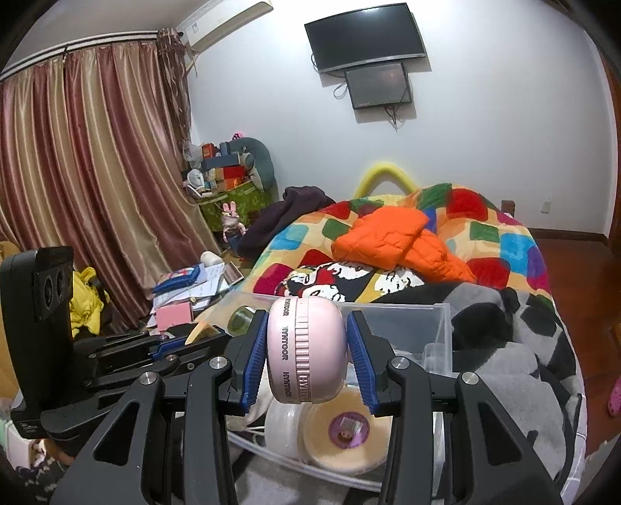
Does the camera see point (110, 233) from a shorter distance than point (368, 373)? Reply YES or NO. NO
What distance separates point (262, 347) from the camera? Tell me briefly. About 9.9 cm from the camera.
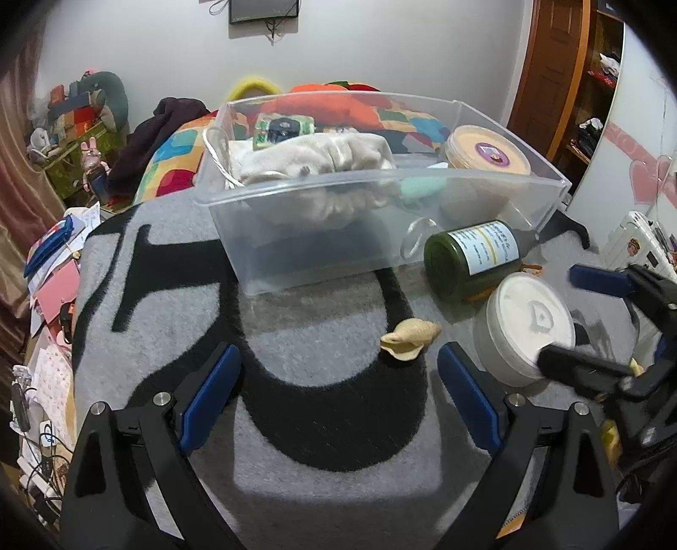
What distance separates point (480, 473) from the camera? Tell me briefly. About 8.6 cm from the camera.
